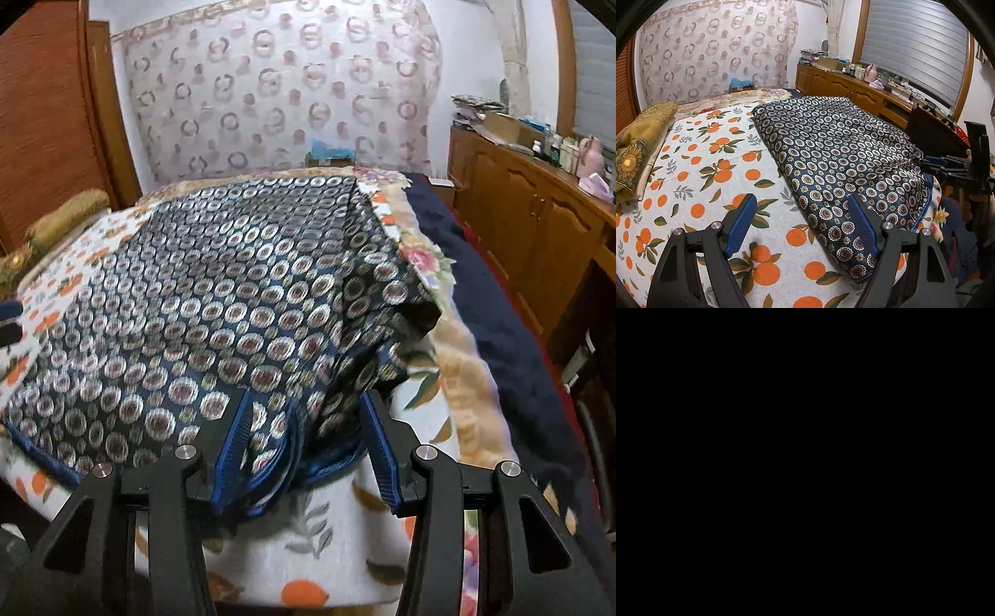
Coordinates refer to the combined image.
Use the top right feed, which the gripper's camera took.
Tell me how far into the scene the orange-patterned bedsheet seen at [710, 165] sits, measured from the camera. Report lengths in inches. 7.3 inches
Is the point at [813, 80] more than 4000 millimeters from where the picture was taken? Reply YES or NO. NO
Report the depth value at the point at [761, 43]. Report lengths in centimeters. 138.6 centimeters
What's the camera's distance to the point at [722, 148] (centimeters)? 21.8 centimeters
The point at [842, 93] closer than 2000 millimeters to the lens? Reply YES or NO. YES
